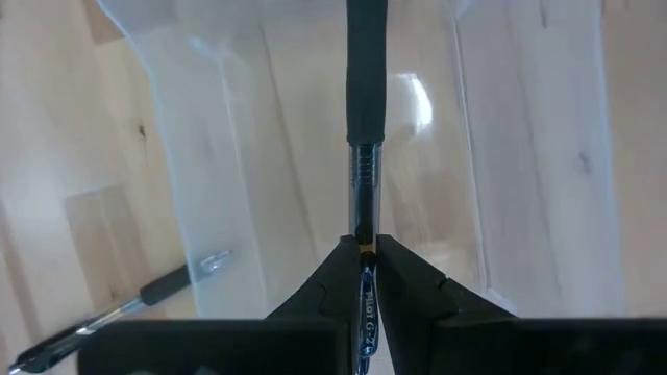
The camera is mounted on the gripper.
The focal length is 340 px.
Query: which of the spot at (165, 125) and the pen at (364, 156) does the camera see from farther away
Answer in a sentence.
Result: Measured from the camera, the farther of the spot at (165, 125) and the pen at (364, 156) is the spot at (165, 125).
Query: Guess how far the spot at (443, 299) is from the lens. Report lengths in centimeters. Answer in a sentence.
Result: Seen from the camera, the spot at (443, 299) lies at a depth of 6.5 cm.
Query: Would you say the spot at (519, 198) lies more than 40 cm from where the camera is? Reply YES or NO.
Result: NO.
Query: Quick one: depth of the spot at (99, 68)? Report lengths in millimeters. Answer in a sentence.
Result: The spot at (99, 68) appears at a camera distance of 179 mm.
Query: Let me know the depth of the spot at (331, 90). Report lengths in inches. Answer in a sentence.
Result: The range from the camera to the spot at (331, 90) is 6.8 in.
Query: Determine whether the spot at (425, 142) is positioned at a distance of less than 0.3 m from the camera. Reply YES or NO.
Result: YES.
